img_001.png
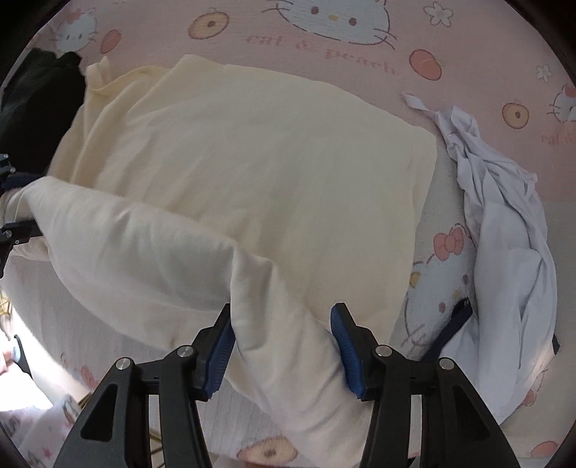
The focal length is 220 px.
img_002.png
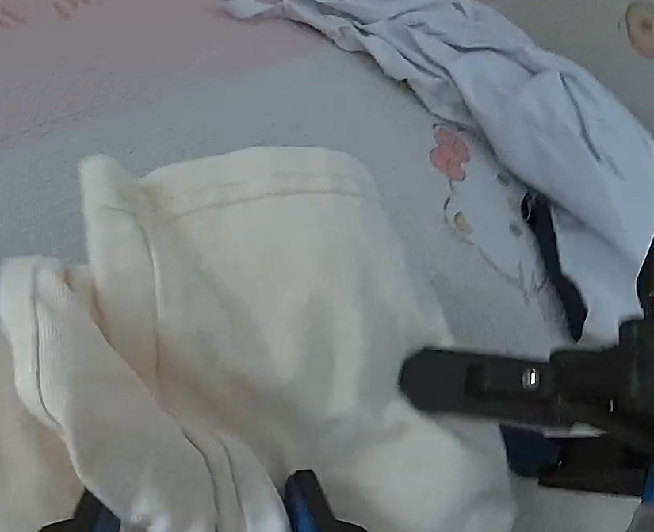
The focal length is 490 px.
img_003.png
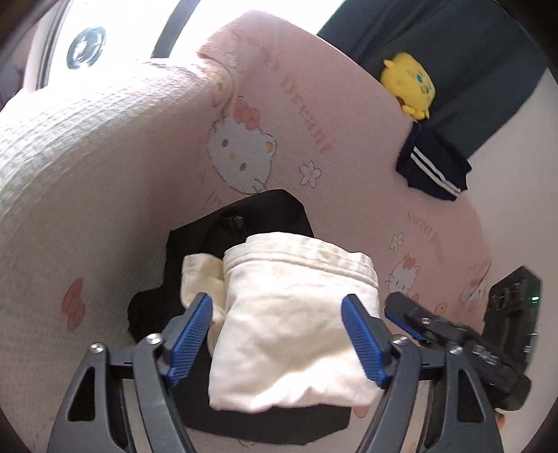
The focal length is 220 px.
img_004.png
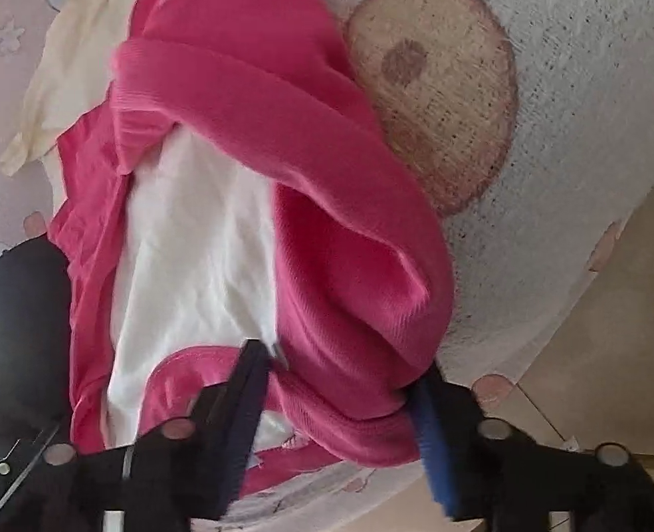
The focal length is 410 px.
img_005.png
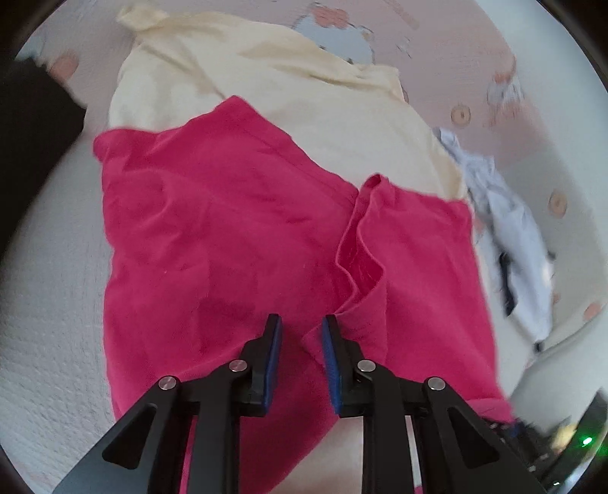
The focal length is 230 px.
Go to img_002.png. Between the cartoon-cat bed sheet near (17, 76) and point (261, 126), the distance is 148 mm.
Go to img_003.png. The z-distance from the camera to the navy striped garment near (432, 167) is 385 mm.
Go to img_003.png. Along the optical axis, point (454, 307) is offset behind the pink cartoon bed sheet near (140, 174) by 509 mm.
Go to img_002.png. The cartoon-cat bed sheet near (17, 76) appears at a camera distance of 229 mm.
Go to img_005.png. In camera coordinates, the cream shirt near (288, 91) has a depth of 213 mm.
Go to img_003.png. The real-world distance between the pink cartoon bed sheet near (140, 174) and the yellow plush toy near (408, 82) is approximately 521 mm.
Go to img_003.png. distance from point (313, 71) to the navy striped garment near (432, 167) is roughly 339 mm
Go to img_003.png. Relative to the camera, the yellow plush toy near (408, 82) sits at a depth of 312 mm.
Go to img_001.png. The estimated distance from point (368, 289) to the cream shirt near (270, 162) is 126 mm.
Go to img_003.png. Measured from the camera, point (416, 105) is 338 mm away.
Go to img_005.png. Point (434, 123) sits 430 mm from the camera.
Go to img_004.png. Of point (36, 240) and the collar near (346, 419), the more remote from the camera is point (36, 240).
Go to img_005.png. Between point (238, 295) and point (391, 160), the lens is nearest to point (238, 295).
